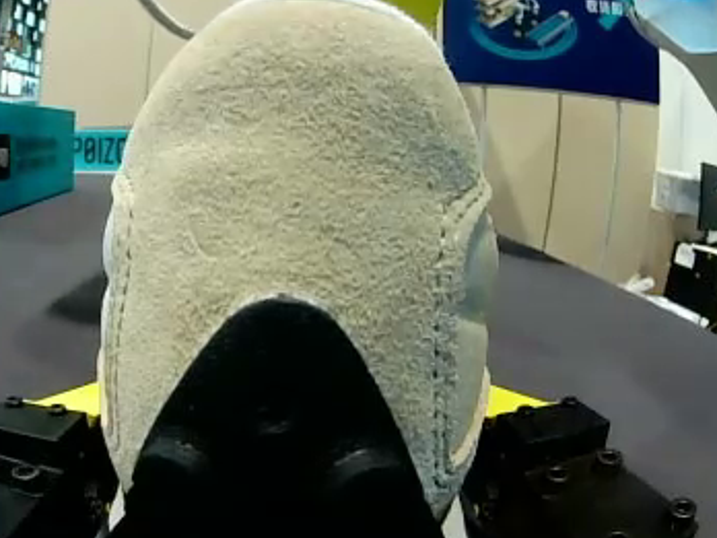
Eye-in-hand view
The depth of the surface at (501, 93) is 7 ft.
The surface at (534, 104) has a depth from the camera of 7 ft.
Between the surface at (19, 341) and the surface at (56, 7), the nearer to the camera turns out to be the surface at (19, 341).
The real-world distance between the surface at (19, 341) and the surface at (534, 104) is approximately 8 ft.
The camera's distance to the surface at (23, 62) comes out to 15 ft.
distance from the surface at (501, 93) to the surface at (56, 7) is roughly 9 ft
